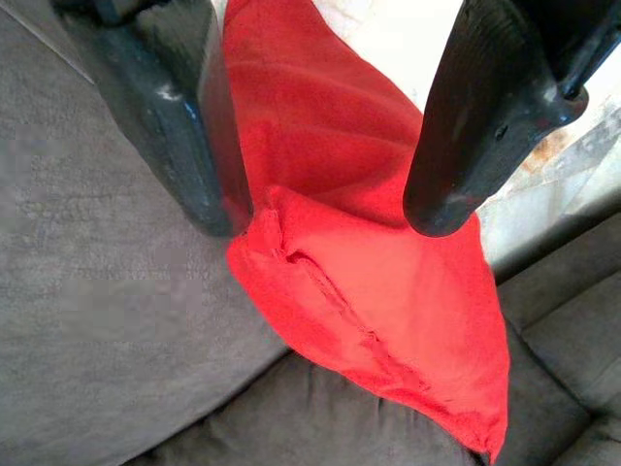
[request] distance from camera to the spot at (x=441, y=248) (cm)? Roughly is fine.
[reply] 20
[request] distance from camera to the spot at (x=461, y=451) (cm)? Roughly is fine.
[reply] 37
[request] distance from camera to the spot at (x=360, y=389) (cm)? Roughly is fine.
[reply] 31
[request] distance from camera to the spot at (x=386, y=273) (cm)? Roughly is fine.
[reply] 17
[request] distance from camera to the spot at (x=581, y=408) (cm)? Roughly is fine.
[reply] 83
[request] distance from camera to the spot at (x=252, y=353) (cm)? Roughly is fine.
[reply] 33
